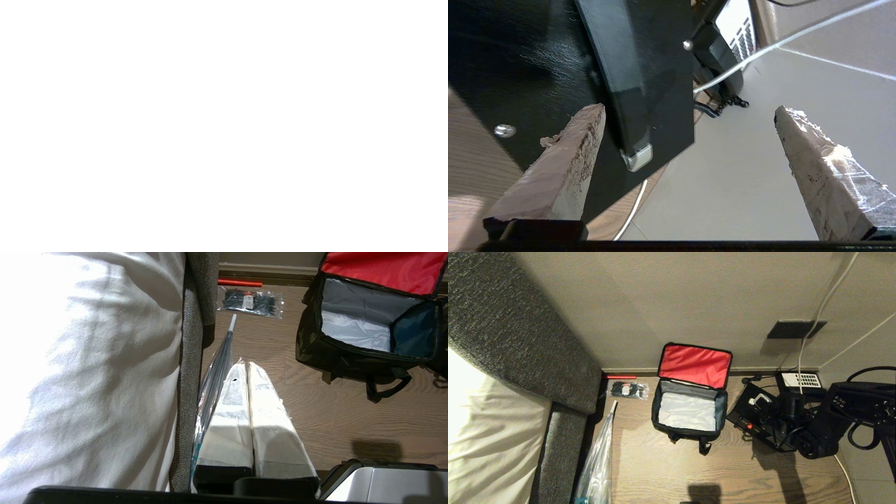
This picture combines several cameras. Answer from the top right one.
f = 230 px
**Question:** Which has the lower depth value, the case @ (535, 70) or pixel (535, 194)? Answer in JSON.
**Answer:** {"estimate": "pixel (535, 194)"}

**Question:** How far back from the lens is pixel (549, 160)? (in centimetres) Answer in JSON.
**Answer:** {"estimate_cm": 8.1}

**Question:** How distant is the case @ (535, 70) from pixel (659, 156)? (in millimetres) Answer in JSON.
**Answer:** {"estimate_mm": 152}

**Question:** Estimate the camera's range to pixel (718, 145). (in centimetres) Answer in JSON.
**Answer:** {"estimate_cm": 51.5}

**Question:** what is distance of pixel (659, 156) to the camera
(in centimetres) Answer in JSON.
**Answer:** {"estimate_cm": 25.3}

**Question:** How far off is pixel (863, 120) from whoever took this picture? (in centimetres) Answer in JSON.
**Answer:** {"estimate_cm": 39.3}

